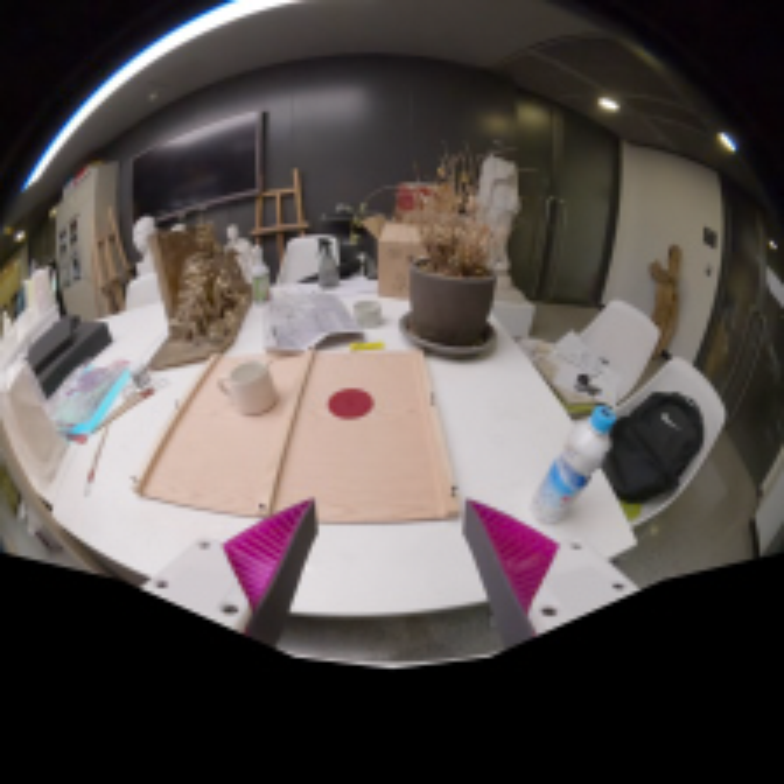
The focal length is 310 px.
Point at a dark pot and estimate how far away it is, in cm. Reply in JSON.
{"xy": [446, 313], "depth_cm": 70.8}
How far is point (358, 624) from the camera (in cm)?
98.5
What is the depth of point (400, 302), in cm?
106.8
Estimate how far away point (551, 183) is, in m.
2.338
